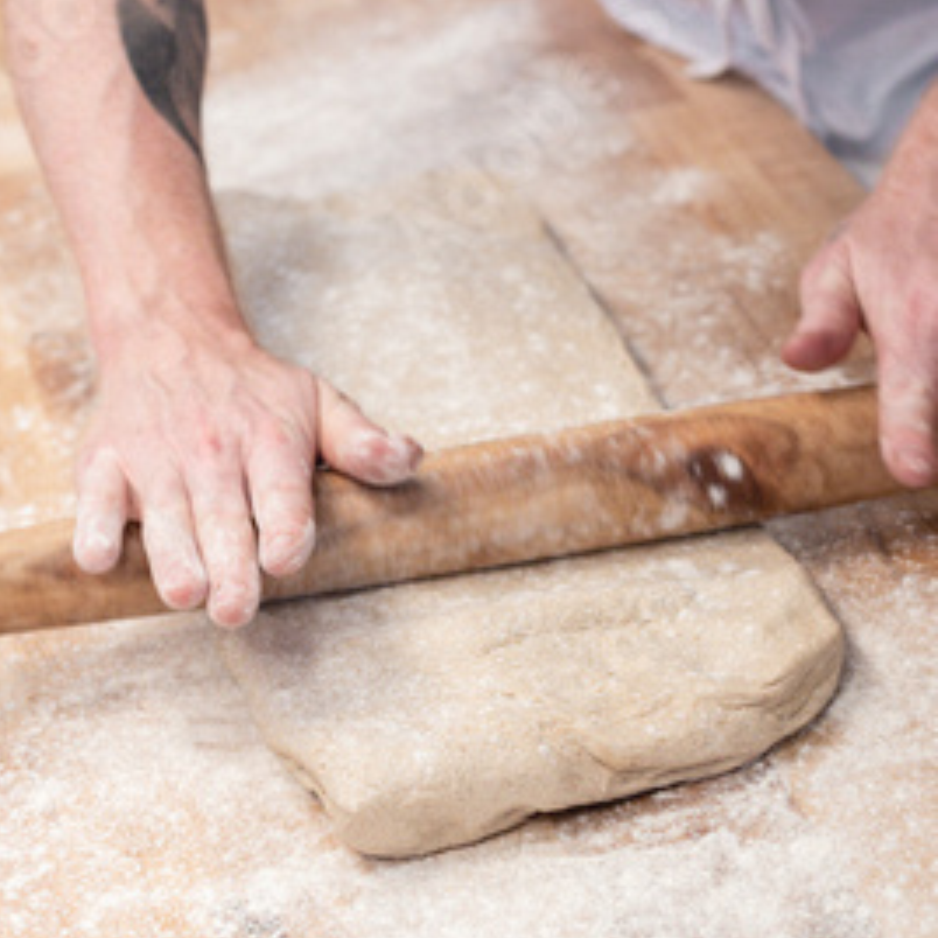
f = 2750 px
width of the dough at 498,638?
About 0.22 m

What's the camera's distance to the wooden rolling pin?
About 1.14 m

